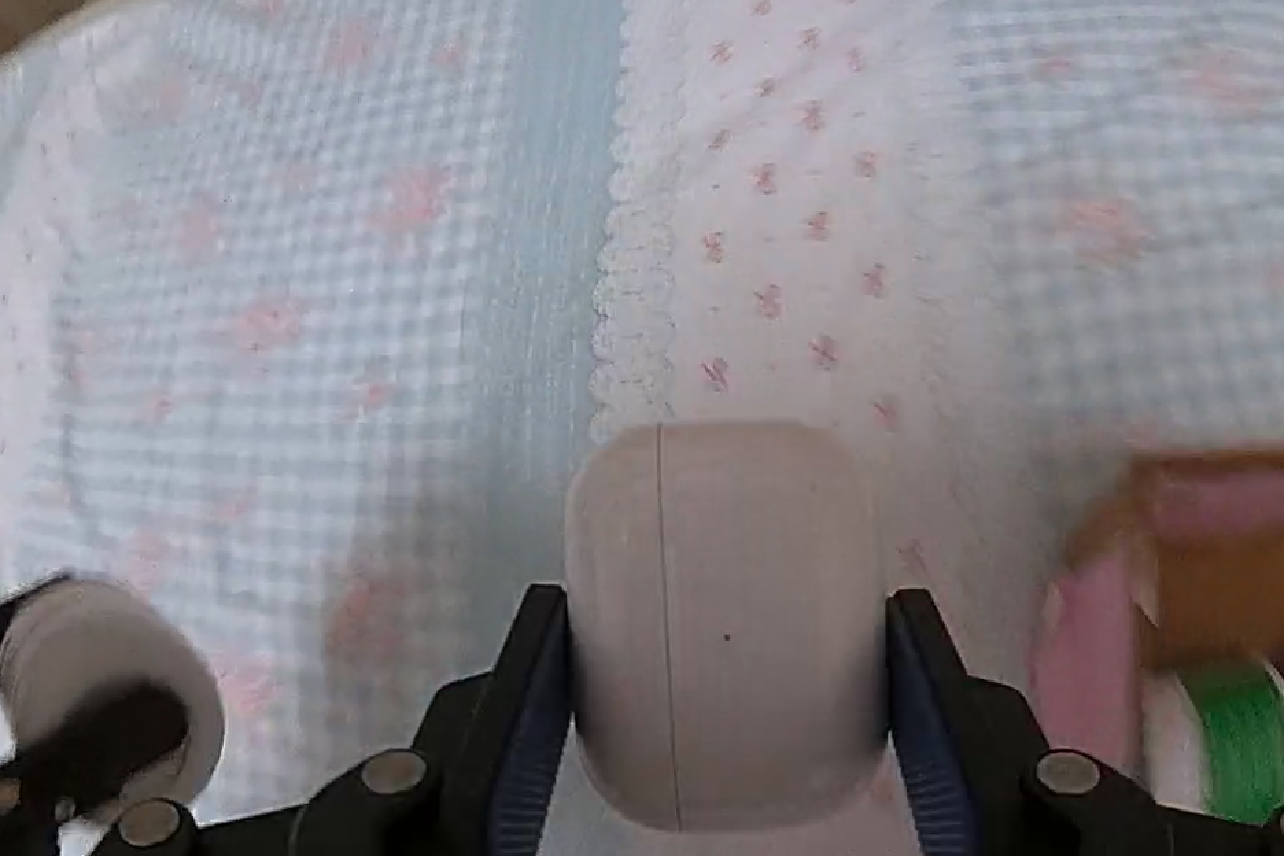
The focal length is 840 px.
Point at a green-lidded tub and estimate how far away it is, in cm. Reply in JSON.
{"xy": [1243, 738], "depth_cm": 21.1}
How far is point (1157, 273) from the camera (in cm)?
33.4
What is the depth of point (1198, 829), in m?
0.066
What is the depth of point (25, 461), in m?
0.422
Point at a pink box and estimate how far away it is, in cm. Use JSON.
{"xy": [1099, 642], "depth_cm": 23.6}
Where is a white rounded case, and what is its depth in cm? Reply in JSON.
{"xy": [729, 628], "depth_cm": 11.3}
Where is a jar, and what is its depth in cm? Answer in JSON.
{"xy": [99, 637], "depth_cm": 13.3}
